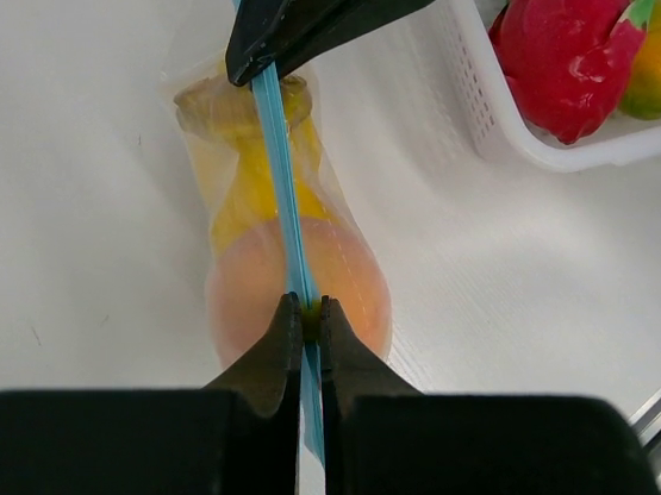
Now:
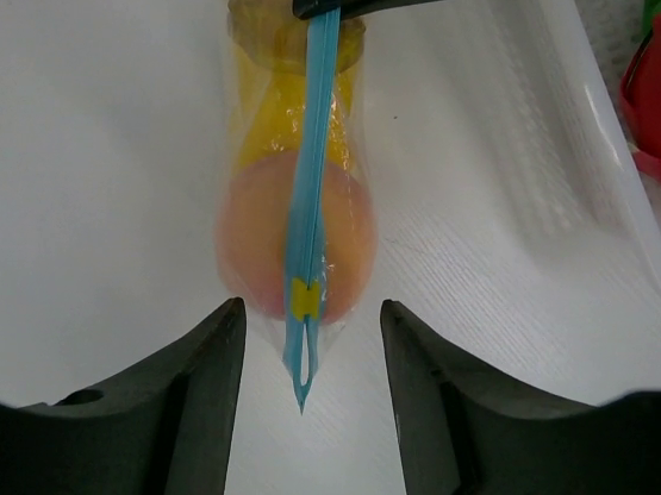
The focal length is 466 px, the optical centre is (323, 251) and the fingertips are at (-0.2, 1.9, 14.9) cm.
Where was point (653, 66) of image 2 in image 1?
[509, 14]
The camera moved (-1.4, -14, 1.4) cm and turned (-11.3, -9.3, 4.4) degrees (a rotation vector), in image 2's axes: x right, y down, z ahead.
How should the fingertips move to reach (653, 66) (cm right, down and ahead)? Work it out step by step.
Match in image 1: (509, 14)
Lens distortion: small
Without the rotation = (509, 14) rotated by (11.3, 9.3, -4.4) degrees = (612, -167)
Shift in y = -167 - 66 = -233 px
Pixels from centre = -167 - 251 = -418 px
Depth = (focal length * move down - pixels from centre * move ahead) / shift = (466 * (-14) - (-418) * 1.4) / (-233) = (-6524 - (-585.2)) / (-233) = -5938.8 / (-233) = 25.5 cm
Right of the camera ~ 18.3 cm
Down from the camera ~ -10.3 cm
Offset = (right, down, depth) - fingertips = (18.3, -10.3, 25.5) - (-0.2, 1.9, 14.9) = (18.5, -12.2, 10.6) cm
If I closed now, would that point be between the fingertips? no
